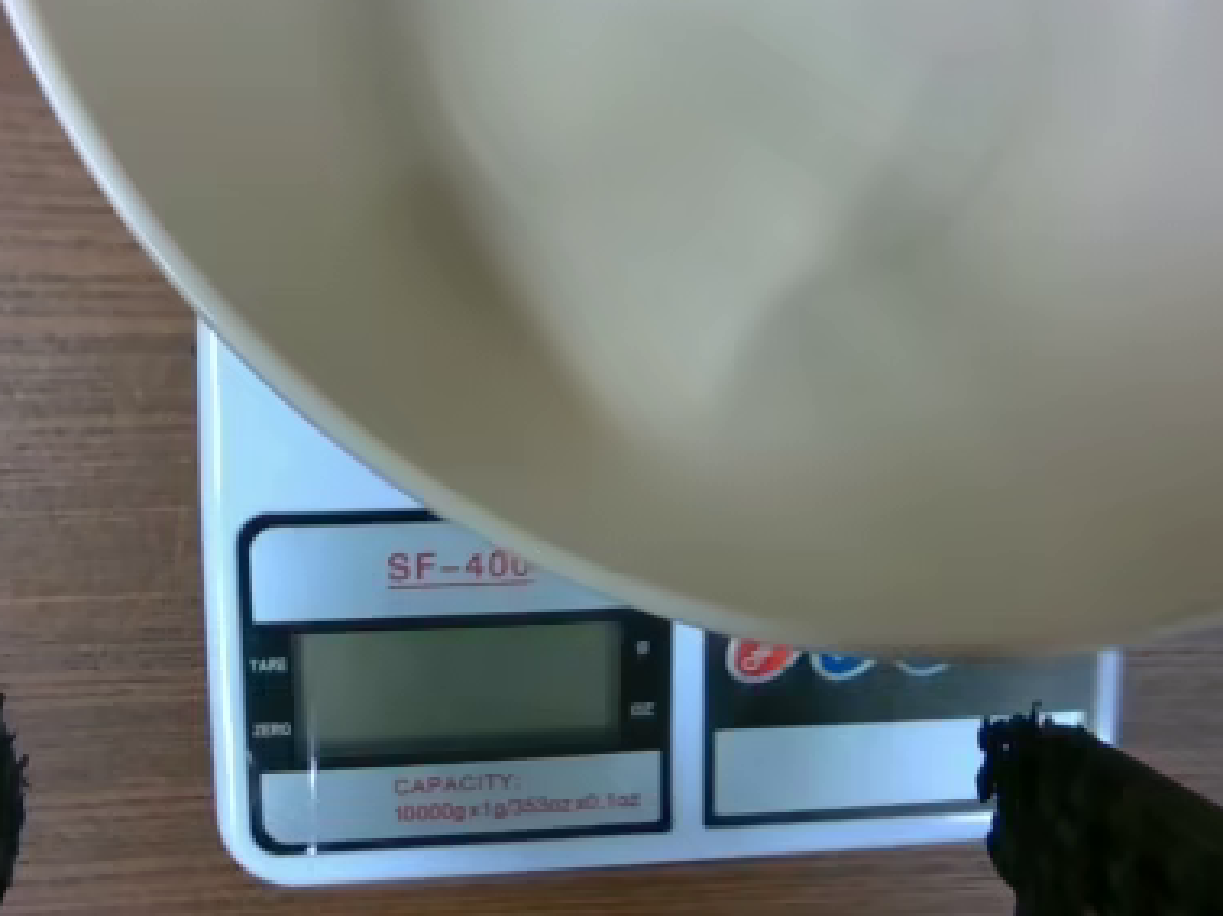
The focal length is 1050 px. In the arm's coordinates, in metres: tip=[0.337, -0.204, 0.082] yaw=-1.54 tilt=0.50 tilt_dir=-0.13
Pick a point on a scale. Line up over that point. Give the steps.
Scale: pixel (480, 726)
Where the gripper would land: (484, 632)
Gap right in the image ≈ 0.000 m
Gap up in the image ≈ -0.015 m
Image right, in the arm's axes = (cos(yaw), sin(yaw)) = (cos(-1.54), sin(-1.54)) = (0.031, -1.000)
Image up, in the arm's axes = (-sin(yaw), cos(yaw)) = (1.000, 0.031)
Move = gap right × image right + gap up × image up = 0.000 × (0.031, -1.000) + (-0.015) × (1.000, 0.031) = (-0.015, 0.000) m
New position = tip + move = (0.337, -0.204) + (-0.015, 0.000) = (0.322, -0.204) m
Distance to move = √((-0.015)² + 0.000²) = 0.015 m
Lined up already (within 0.02 m)? 0.015 < 0.02, so yes
